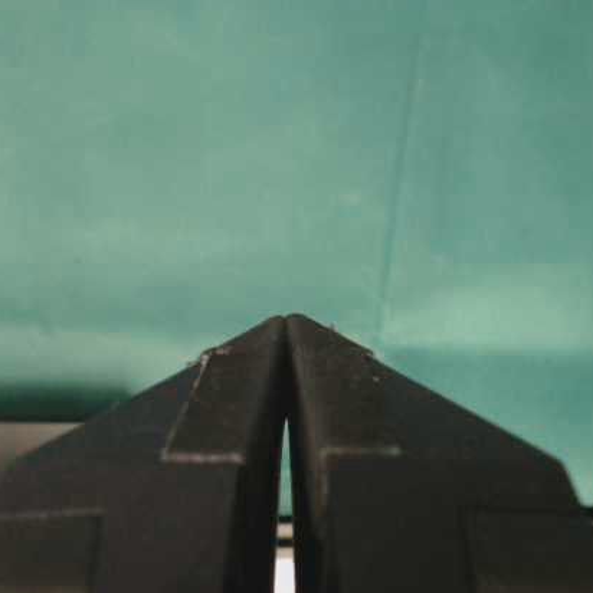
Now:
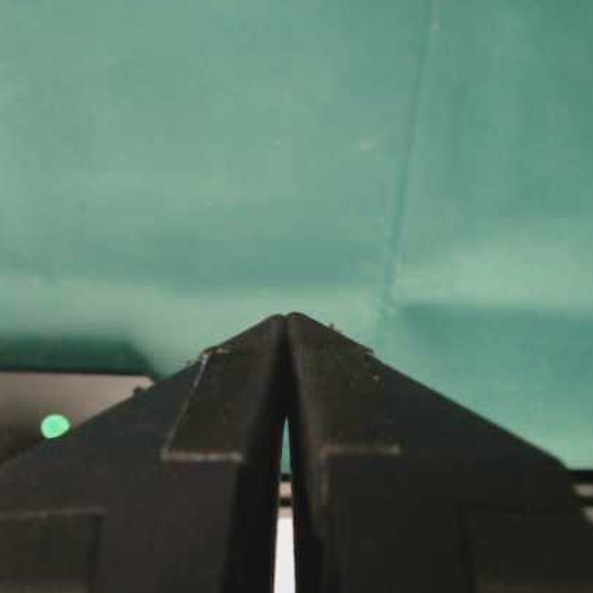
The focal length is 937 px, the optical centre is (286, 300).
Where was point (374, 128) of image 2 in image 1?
[362, 181]
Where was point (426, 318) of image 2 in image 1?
[415, 363]
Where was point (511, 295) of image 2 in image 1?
[497, 339]
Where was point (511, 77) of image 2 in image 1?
[494, 129]
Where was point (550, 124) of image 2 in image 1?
[533, 174]
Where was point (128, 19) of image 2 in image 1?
[122, 80]
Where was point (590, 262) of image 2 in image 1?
[575, 306]
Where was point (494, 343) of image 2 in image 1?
[481, 385]
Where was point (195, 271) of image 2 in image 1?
[188, 320]
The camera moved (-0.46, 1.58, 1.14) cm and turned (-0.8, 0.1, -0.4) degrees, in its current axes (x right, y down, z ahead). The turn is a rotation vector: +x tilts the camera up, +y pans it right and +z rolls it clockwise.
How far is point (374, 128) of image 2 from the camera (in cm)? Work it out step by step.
Match in image 1: (362, 181)
Lens distortion: small
Without the rotation = (362, 181) rotated by (0.8, -0.1, 0.4) degrees = (361, 168)
Shift in y = 168 - 128 = 40 px
Pixels from centre = 168 - 300 = -132 px
Depth = (focal length * move down - pixels from centre * move ahead) / shift = (937 * 1.58 - (-132) * 1.14) / 40 = (1480.46 - (-150.48)) / 40 = 1630.94 / 40 = 40.8 cm
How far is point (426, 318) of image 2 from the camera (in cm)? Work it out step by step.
Match in image 1: (415, 363)
Lens distortion: small
Without the rotation = (415, 363) rotated by (0.8, -0.1, 0.4) degrees = (413, 351)
Shift in y = 351 - 318 = 33 px
Pixels from centre = 351 - 300 = 51 px
Depth = (focal length * move down - pixels from centre * move ahead) / shift = (937 * 1.58 - 51 * 1.14) / 33 = (1480.46 - 58.14) / 33 = 1422.32 / 33 = 43.1 cm
